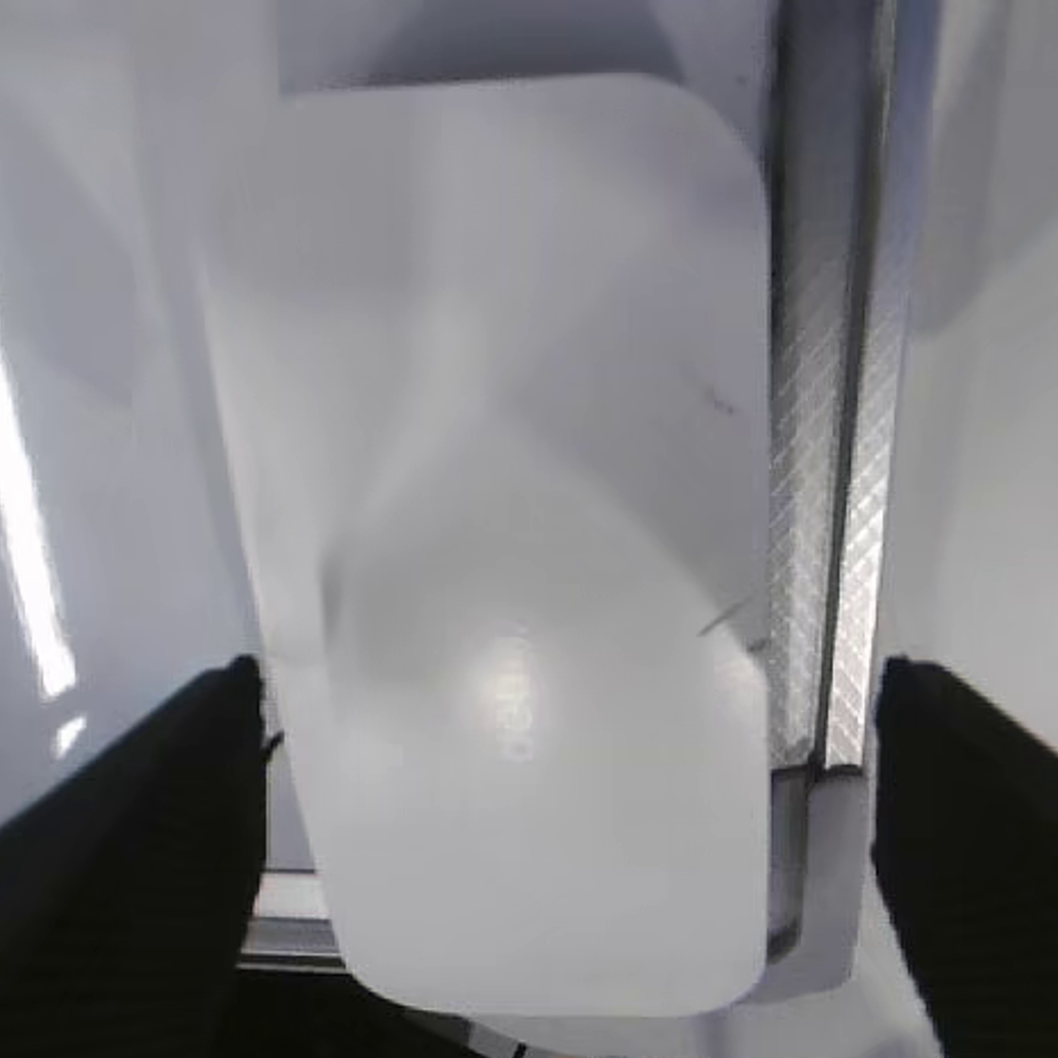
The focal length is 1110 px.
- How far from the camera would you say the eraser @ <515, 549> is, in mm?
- 127 millimetres.
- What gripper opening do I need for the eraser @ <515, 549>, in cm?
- 6.0 centimetres.
